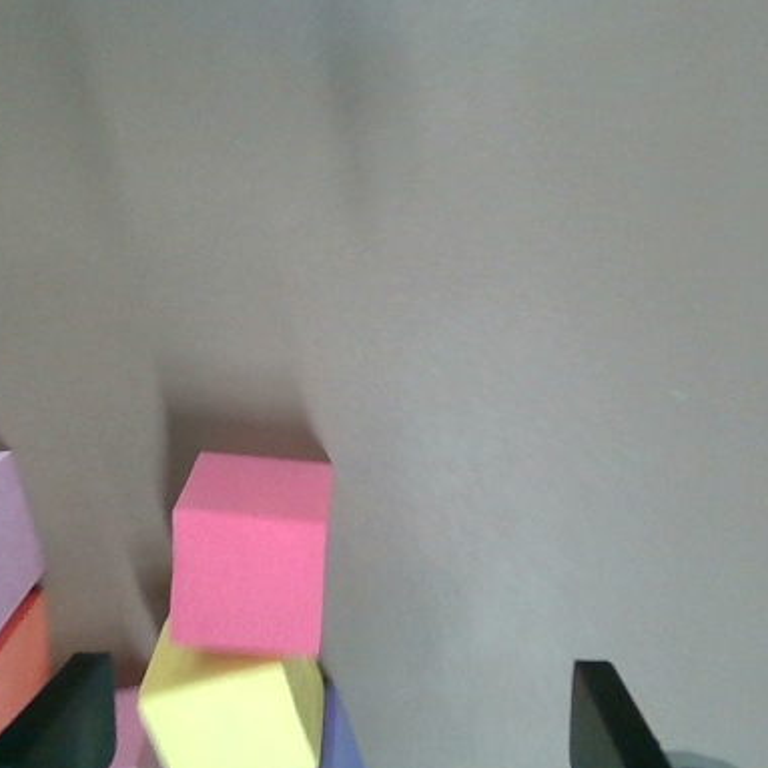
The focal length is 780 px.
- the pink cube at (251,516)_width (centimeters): 5.6
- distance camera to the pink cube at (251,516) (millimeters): 284
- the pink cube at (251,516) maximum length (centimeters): 8.1
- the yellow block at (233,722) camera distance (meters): 0.303
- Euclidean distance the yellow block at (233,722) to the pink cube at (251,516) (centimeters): 8.7
